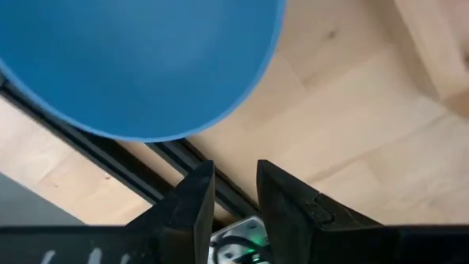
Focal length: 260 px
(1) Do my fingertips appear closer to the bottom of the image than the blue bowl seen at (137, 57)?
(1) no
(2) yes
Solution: 2
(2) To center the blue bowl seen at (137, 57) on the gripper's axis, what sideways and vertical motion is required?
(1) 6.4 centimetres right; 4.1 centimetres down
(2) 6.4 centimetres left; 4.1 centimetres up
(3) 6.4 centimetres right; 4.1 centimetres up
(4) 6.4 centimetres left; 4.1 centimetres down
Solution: 2
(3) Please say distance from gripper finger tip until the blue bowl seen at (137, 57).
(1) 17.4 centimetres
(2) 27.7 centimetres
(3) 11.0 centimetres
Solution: 3
